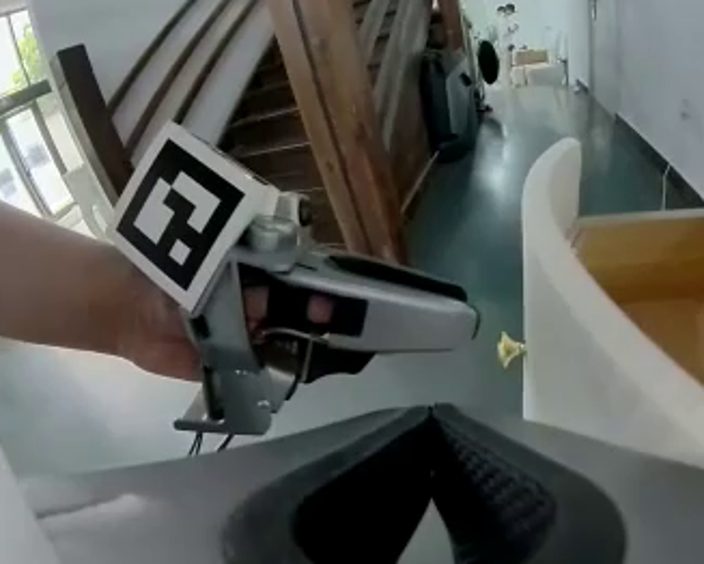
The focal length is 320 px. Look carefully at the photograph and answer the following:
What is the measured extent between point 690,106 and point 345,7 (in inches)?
59.04

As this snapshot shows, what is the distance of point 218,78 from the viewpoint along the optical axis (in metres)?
2.01

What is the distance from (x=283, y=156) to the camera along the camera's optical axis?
1.72 meters

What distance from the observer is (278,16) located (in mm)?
665

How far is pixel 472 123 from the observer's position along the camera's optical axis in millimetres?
2177

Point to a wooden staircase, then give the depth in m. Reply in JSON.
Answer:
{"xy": [315, 20], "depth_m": 0.642}

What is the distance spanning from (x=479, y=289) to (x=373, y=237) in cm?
43.7

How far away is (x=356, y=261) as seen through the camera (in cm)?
20.8

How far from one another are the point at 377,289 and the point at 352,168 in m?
0.78

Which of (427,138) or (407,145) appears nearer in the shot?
(407,145)

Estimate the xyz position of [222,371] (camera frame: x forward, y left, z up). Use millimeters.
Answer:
(179, 72, -49)

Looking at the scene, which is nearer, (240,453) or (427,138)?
(240,453)

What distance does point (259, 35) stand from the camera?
221.6cm

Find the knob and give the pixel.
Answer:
[504,345]

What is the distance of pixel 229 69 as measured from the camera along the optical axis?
2.07 metres

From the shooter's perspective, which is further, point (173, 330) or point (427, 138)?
point (427, 138)

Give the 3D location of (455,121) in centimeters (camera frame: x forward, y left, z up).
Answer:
(191.8, -65.5, 107.2)

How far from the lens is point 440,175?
1.95 metres

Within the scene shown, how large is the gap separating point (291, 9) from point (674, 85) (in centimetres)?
173.2
